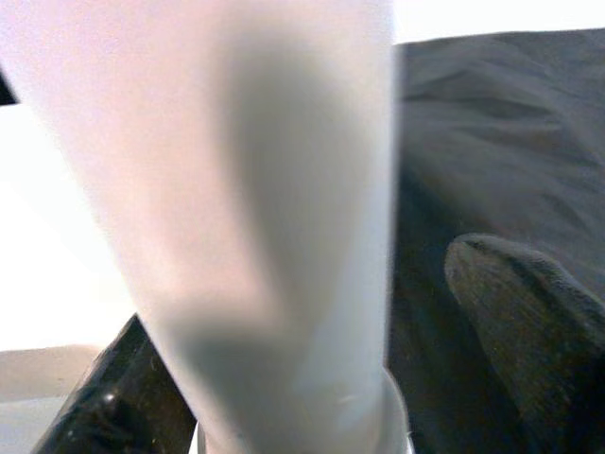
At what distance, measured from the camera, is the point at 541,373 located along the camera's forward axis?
0.069 m

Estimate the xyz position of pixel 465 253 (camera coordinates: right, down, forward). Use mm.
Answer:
(35, 7, 81)

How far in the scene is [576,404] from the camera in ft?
0.199

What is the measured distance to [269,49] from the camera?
101mm

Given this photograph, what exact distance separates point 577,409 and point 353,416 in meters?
0.036

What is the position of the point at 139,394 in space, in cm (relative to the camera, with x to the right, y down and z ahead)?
(-2.6, 2.8, 6.1)

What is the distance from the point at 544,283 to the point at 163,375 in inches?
2.74

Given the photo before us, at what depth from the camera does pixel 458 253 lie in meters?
0.084

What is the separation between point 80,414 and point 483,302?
7.4cm

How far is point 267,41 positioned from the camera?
101 mm

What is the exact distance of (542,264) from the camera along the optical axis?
74mm

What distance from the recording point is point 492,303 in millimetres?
76

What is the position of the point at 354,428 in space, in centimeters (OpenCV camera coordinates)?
(1.0, 3.9, 7.1)

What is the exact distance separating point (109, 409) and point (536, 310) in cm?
7.3

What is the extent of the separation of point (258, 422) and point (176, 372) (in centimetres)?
1.9

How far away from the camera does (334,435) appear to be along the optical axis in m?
0.067

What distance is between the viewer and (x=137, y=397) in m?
0.060

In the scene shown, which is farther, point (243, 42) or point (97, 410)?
point (243, 42)
